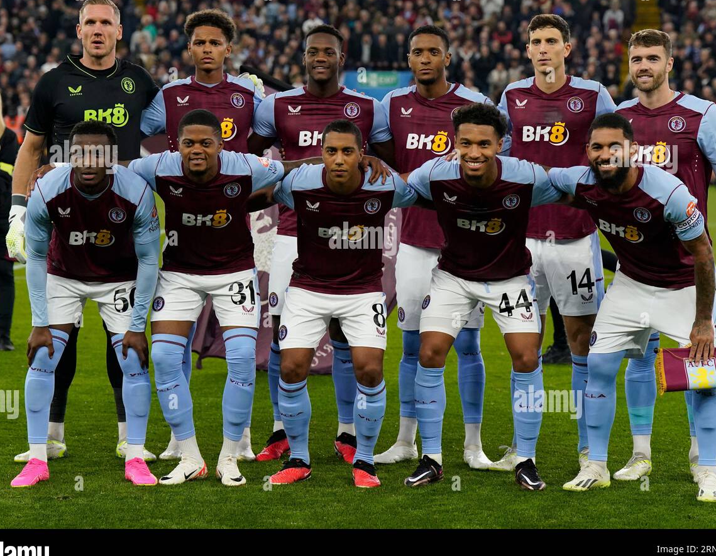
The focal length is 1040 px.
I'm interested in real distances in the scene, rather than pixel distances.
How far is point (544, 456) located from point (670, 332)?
1224mm

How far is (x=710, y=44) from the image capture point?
26110mm

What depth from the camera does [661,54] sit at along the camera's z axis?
567 cm

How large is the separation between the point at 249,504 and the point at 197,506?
0.25 metres

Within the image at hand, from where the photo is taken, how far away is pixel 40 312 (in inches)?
219

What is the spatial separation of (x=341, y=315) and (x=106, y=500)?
1.55 metres

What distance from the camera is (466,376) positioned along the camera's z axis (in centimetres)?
610

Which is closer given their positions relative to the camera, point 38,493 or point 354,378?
point 38,493

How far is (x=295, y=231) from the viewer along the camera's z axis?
6.28 m

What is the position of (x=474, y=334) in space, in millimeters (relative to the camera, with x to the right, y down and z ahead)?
(682, 332, 6121)

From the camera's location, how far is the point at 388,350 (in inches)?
378

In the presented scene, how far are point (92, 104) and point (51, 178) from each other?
672 mm

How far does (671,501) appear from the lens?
531cm

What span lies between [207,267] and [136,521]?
4.82ft

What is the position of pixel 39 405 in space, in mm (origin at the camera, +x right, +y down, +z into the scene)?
(-1702, 681, 5589)

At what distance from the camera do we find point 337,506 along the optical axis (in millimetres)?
5195

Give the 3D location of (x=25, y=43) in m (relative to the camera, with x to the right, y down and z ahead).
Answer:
(-8.42, -5.94, 26.42)

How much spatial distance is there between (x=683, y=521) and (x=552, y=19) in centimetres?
291

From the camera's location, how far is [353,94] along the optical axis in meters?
6.28
